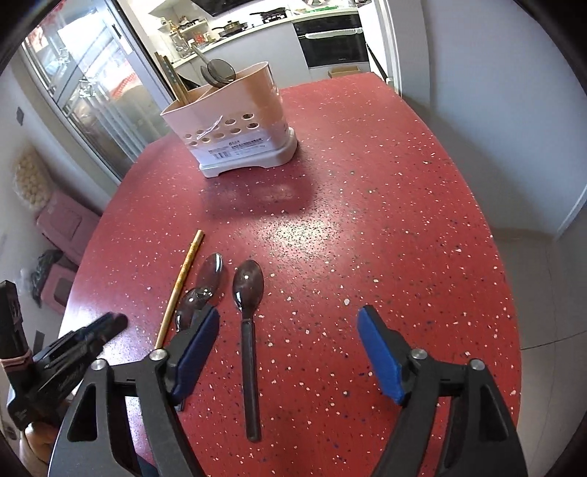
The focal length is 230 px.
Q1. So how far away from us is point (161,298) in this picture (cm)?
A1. 23.4 cm or so.

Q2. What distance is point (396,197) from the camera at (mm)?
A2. About 206 mm from the camera.

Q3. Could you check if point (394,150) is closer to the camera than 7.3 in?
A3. no

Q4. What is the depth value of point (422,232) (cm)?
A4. Estimated at 17.9 cm.

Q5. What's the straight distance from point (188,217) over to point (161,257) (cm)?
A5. Estimated: 6.7 cm.

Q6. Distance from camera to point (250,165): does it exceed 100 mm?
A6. yes

